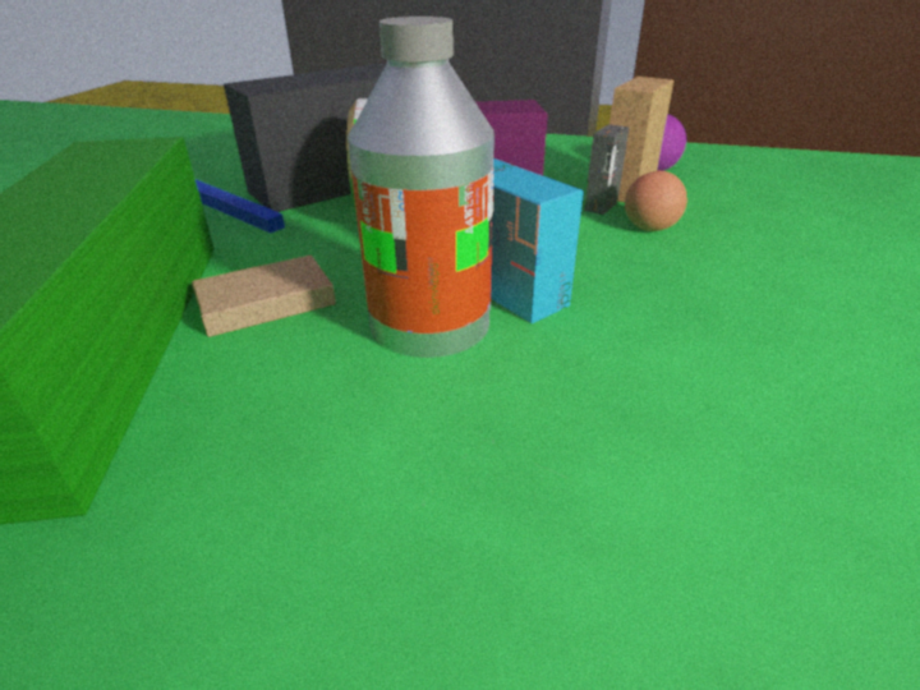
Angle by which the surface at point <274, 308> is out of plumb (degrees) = 0
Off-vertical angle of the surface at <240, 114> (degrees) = 0
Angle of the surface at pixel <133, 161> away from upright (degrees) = 90
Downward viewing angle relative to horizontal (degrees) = 35
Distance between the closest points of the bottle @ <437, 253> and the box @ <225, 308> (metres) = 0.026
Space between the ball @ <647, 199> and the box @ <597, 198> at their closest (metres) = 0.018
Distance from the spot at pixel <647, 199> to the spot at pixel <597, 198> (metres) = 0.053
